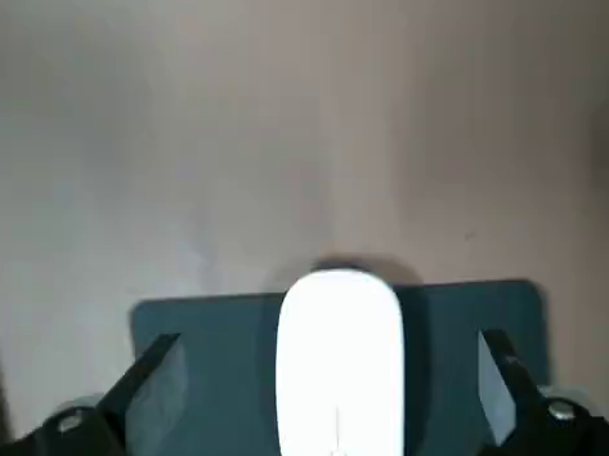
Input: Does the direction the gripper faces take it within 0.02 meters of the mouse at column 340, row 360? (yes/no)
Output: No
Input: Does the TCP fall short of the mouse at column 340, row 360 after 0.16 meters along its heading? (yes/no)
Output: No
